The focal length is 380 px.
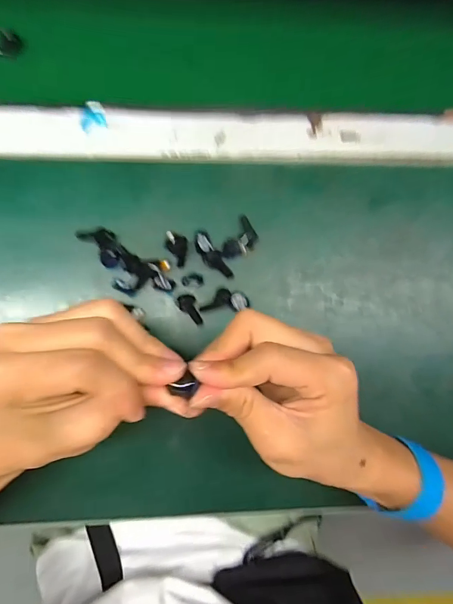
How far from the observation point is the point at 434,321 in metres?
0.332

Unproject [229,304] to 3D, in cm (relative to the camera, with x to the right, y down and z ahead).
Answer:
(0.2, 0.2, 32.0)

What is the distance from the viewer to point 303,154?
1.096ft

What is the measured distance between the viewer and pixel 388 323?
0.328m

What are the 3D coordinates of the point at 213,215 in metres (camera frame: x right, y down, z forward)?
(-0.011, -0.077, 0.337)

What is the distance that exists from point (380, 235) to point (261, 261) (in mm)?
107

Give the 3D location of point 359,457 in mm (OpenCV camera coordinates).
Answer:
(80, 94, 231)

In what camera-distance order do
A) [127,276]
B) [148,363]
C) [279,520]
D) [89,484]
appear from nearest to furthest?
[148,363], [127,276], [89,484], [279,520]

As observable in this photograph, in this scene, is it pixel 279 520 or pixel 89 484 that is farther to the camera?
pixel 279 520

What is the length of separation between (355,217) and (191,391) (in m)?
0.223

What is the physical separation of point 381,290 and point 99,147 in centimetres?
27.1

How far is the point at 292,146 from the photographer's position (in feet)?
1.092

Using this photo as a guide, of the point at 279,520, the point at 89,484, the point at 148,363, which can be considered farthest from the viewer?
the point at 279,520

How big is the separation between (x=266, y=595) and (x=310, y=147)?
43.8 centimetres

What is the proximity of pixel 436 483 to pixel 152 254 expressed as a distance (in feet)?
0.873

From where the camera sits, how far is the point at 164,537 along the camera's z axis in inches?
17.63

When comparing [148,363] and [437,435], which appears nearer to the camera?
[148,363]

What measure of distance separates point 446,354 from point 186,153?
28.5 centimetres

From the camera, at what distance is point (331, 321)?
325 millimetres

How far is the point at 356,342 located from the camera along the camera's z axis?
12.93 inches

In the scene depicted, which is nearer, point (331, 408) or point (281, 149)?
point (331, 408)

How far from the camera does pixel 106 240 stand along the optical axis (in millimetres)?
309

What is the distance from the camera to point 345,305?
0.329m
